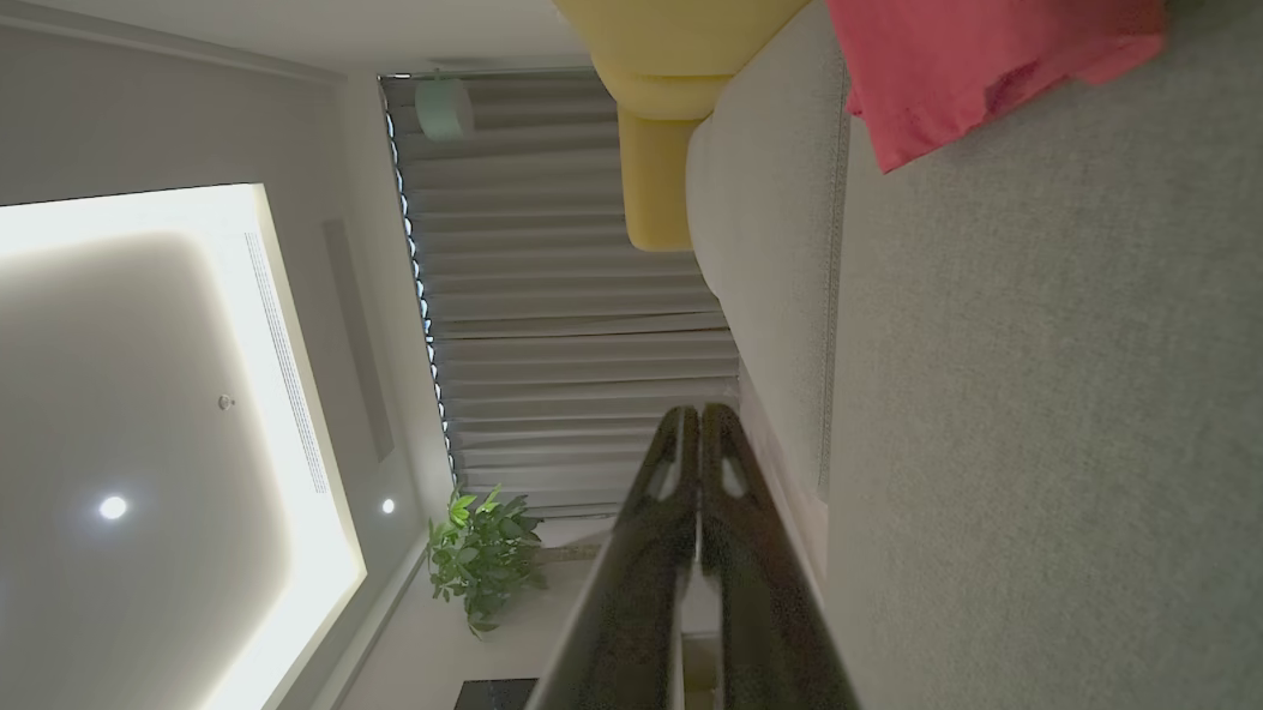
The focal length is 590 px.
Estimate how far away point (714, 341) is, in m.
3.808
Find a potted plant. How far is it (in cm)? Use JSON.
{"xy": [482, 542], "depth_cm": 329.9}
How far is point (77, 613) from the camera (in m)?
1.840
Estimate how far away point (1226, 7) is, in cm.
10.9
